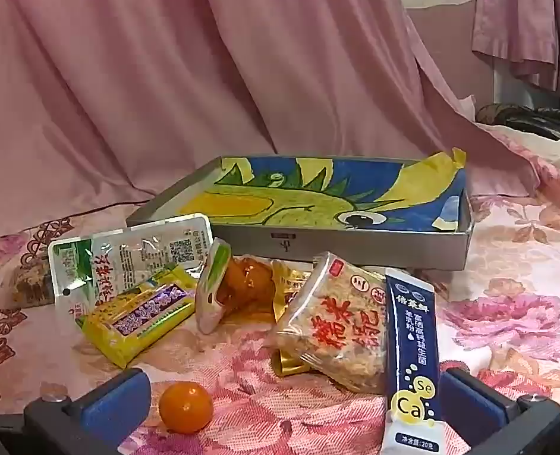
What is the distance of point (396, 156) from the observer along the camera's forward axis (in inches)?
25.64

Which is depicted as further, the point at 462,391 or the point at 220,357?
the point at 220,357

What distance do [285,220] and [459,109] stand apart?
311mm

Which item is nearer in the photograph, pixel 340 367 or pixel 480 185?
pixel 340 367

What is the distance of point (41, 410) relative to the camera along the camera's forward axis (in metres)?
0.07

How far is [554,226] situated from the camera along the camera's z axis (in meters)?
0.44

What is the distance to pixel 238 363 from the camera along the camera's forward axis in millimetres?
302

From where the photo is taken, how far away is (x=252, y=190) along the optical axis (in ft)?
2.05

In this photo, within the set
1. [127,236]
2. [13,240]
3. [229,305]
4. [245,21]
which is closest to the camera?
[229,305]

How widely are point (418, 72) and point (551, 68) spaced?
409 mm

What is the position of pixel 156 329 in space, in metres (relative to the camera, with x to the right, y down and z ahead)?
(-0.097, 0.078, 0.331)

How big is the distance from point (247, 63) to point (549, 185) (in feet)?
1.46

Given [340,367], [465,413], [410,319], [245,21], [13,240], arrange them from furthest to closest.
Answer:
1. [245,21]
2. [13,240]
3. [410,319]
4. [340,367]
5. [465,413]

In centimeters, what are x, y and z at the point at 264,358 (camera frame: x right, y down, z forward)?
(-1.1, 9.2, 30.4)

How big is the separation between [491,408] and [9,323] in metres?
0.40

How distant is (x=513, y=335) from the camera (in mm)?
293

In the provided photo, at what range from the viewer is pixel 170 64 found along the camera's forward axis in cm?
63.9

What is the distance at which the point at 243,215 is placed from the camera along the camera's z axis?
1.777ft

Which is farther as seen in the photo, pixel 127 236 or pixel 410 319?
pixel 127 236

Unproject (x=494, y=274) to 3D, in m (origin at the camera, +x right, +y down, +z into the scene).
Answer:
(0.206, 0.042, 0.390)

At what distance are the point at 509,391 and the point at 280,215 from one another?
0.34 meters

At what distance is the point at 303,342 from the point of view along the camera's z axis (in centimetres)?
27.8

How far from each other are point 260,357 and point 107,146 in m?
0.48
